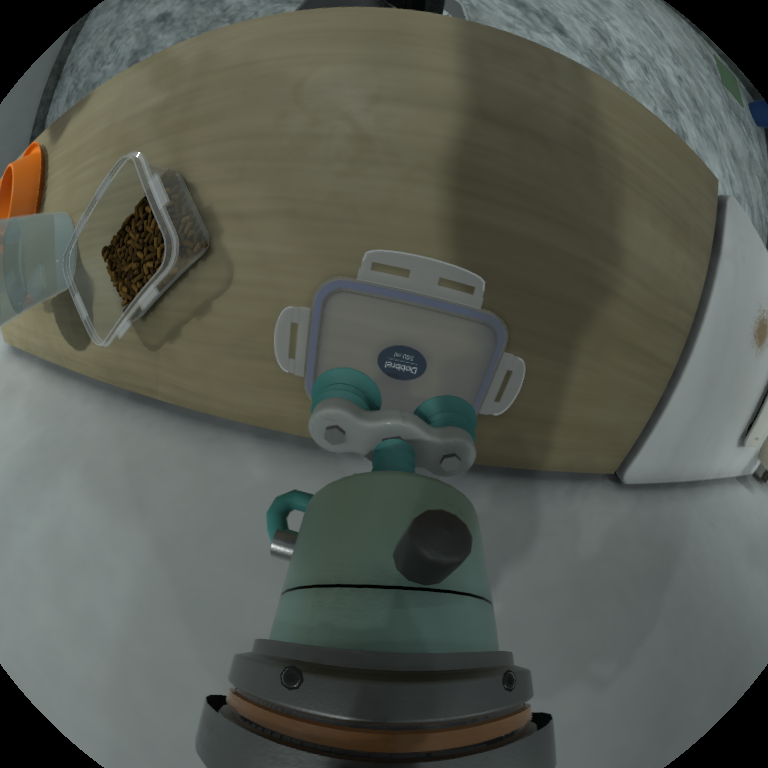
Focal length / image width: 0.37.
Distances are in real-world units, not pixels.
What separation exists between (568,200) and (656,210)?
0.10 meters

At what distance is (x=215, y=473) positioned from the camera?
0.21 m

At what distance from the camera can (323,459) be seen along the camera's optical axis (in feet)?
0.82

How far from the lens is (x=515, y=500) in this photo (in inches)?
9.38

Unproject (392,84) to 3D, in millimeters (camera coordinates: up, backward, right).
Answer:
(194, -113, 6)

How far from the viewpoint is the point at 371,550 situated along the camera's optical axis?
0.05 meters

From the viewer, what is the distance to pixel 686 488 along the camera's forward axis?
0.851 feet

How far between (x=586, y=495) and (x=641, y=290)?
0.22 m

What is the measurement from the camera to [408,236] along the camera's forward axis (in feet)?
0.55

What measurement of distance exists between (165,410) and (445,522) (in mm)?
331

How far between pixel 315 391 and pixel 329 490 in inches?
2.67

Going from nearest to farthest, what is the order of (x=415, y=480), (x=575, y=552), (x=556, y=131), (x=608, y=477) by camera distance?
(x=415, y=480) < (x=556, y=131) < (x=575, y=552) < (x=608, y=477)

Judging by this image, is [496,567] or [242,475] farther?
[242,475]

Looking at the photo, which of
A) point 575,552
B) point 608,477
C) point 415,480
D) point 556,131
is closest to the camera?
point 415,480

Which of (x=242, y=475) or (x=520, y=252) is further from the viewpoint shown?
(x=242, y=475)

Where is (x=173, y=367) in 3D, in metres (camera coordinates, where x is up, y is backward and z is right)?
(0.016, -0.222, -0.201)

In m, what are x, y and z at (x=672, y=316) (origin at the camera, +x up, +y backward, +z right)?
(0.064, -0.167, 0.273)

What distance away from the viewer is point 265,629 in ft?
0.37

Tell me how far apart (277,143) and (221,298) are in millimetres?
123

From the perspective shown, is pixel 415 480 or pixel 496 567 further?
pixel 496 567

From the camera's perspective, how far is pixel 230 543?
15.7cm

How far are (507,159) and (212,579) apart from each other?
1.087 feet

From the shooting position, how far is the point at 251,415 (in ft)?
0.79
